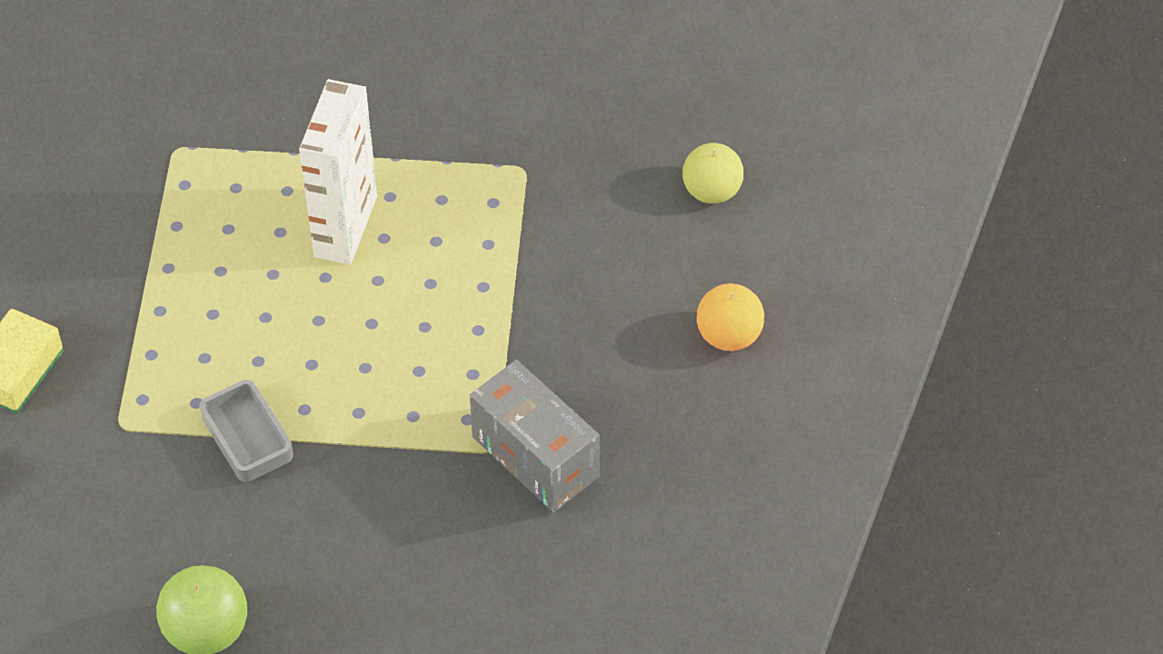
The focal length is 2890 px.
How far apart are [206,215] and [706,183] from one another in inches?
20.26

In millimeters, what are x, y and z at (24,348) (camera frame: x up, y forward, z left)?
(-21, 2835, 547)

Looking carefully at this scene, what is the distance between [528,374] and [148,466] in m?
0.381

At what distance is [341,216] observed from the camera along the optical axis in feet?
9.421

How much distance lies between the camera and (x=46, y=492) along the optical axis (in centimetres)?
278.6

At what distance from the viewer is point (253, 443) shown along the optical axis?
9.220ft

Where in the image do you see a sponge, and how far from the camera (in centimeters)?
(24, 357), 282.8 centimeters

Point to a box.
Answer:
(338,171)

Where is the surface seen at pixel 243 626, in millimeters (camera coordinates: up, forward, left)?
(-276, 2662, 312)

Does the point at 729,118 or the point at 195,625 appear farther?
the point at 729,118

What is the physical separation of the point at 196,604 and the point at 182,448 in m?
0.232

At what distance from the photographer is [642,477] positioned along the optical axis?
279.3cm

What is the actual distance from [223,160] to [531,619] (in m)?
0.636

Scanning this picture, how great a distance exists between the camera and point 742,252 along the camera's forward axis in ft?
9.667

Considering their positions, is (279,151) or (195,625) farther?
(279,151)

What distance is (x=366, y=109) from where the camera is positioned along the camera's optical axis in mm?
2865

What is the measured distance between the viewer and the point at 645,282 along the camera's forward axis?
2.926 m

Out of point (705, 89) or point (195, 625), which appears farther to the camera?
point (705, 89)

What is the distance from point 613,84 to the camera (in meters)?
3.075
